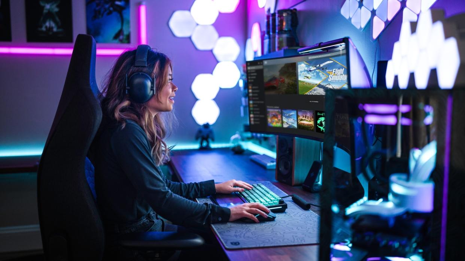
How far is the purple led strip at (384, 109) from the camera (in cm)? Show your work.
Edges: (359, 108), (411, 109)
Real size ~ 8.5 cm
Size in pixels = sqrt((411 - 359)**2 + (109 - 108)**2) = 52 px
Focal length ~ 370 px
Depth = focal length * real size / size in pixels = 370 * 8.5 / 52 = 60.5 cm
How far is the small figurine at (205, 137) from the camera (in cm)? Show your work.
Edges: (205, 123), (205, 149)
Real size ~ 20.0 cm
Size in pixels = 149 - 123 = 26 px
Depth = focal length * real size / size in pixels = 370 * 20.0 / 26 = 284.6 cm
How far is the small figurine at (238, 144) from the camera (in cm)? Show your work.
Edges: (235, 132), (241, 154)
Real size ~ 15.8 cm
Size in pixels = sqrt((241 - 235)**2 + (154 - 132)**2) = 23 px
Depth = focal length * real size / size in pixels = 370 * 15.8 / 23 = 254.2 cm
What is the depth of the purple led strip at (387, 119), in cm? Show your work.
Edges: (363, 118), (411, 121)
Real size ~ 8.1 cm
Size in pixels = sqrt((411 - 363)**2 + (121 - 118)**2) = 48 px
Depth = focal length * real size / size in pixels = 370 * 8.1 / 48 = 62.4 cm
